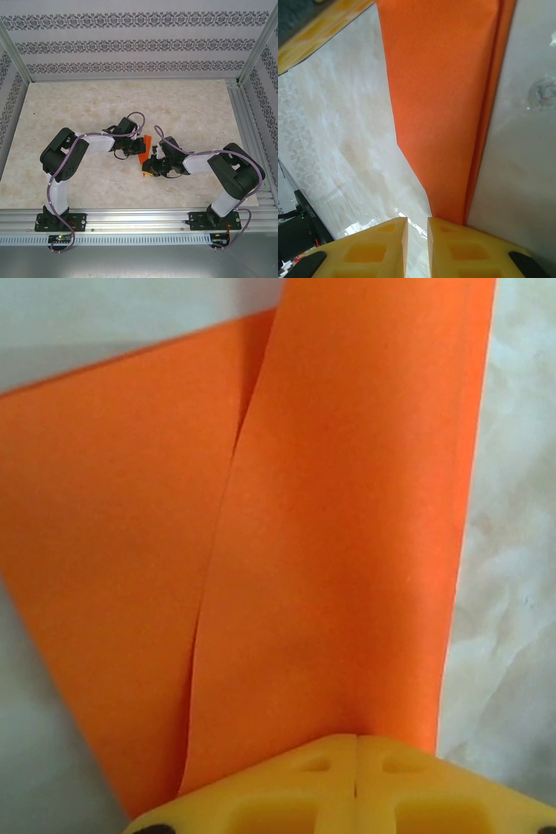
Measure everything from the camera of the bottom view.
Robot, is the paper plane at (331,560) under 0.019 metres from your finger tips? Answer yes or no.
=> no
